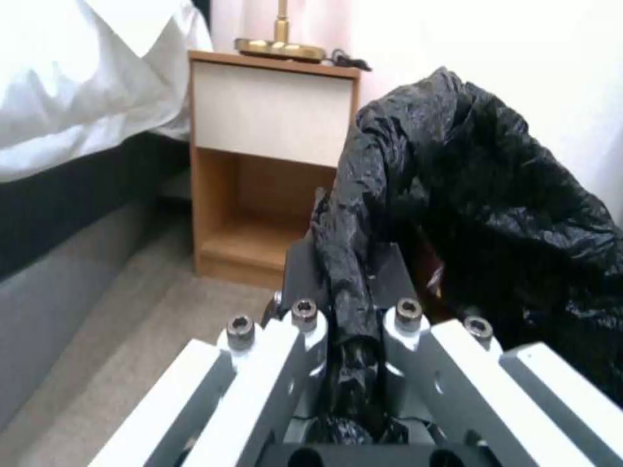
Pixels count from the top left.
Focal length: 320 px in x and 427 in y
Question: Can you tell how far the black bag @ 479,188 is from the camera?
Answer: 19 cm

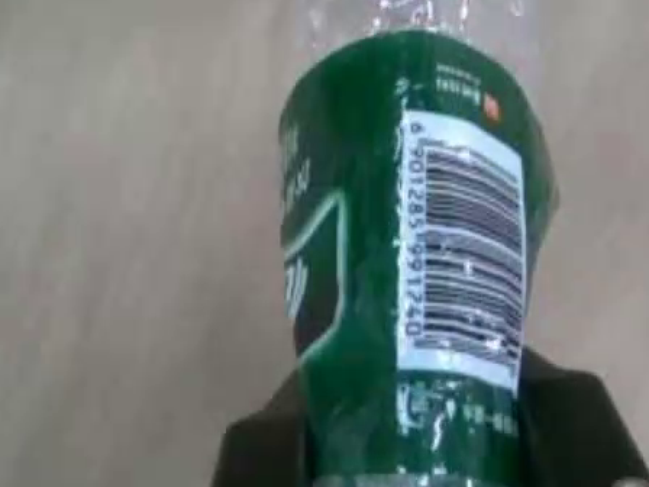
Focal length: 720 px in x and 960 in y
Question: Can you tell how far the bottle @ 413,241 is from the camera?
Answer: 10 cm

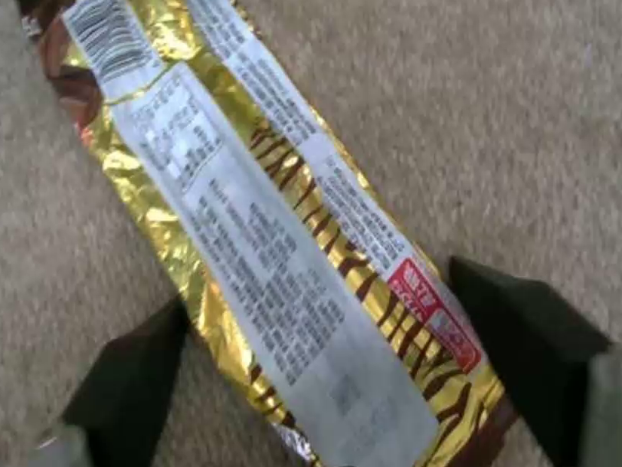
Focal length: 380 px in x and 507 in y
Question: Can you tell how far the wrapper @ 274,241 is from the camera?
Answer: 11 cm

